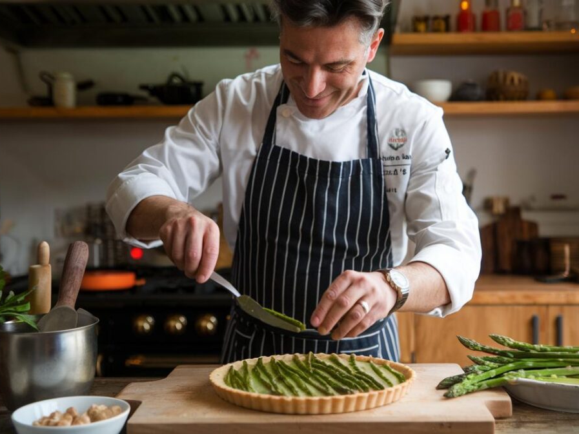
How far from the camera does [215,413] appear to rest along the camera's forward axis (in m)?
1.18

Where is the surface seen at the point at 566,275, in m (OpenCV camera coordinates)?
(1.28, 0.27, 3.19)

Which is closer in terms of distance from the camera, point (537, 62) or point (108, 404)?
point (108, 404)

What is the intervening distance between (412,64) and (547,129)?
2.53ft

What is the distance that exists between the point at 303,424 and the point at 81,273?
1.80ft

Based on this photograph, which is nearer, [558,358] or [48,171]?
[558,358]

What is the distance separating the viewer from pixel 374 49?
1779mm

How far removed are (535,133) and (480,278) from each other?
85 cm

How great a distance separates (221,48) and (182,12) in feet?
1.32

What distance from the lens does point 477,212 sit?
11.8 ft

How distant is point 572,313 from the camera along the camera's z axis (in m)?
2.89

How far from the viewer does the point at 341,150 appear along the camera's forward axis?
6.23ft

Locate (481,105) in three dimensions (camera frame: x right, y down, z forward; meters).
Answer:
(0.89, -0.52, 3.22)

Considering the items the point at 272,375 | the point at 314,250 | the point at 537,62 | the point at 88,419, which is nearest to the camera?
the point at 88,419

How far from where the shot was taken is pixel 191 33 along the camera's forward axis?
3671 mm

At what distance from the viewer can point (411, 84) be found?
3.44 meters

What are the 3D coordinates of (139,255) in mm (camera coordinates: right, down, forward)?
(-788, 200, 3690)

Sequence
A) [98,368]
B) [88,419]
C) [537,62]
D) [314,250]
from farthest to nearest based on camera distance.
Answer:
1. [537,62]
2. [98,368]
3. [314,250]
4. [88,419]

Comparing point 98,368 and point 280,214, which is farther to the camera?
point 98,368

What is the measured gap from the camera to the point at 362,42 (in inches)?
64.0

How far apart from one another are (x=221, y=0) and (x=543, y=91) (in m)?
1.61

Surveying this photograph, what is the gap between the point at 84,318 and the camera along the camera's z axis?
137 centimetres

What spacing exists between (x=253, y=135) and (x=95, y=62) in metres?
2.09
